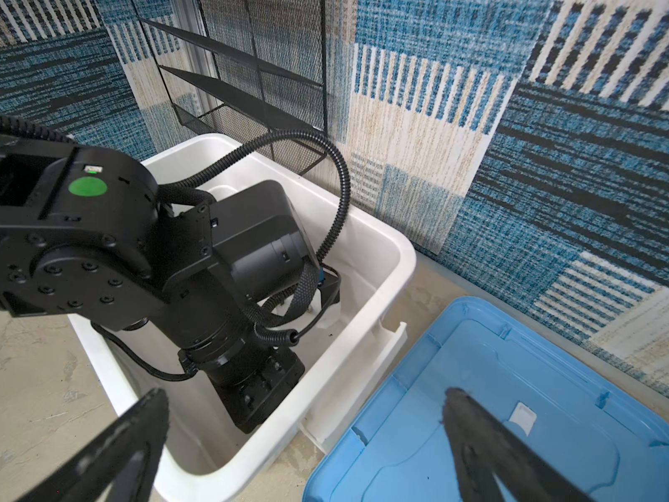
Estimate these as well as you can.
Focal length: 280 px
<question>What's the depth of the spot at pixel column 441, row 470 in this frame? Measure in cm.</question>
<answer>29.5</answer>
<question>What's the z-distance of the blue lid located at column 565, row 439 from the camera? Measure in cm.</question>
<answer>32.3</answer>
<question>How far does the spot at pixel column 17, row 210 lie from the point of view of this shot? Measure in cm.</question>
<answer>9.9</answer>
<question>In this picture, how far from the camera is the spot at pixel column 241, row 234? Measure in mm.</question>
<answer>155</answer>
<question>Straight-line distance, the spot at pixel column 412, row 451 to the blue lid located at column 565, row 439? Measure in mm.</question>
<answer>162</answer>
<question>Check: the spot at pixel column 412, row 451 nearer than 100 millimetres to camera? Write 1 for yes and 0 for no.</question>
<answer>0</answer>
